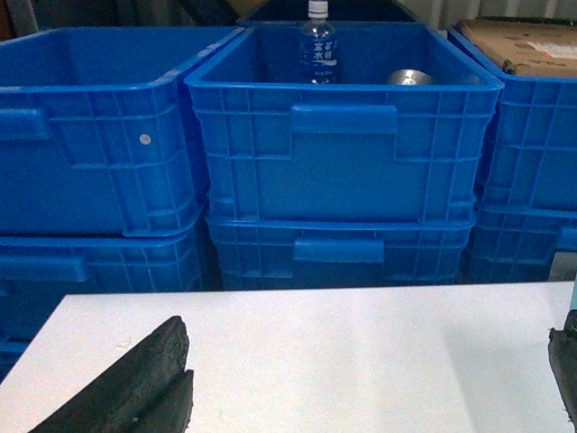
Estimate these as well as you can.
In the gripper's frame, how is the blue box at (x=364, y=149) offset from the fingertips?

Right: 0.023 metres, down: 0.107 metres and forward: 0.368 metres

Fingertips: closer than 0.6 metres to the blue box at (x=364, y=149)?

Yep

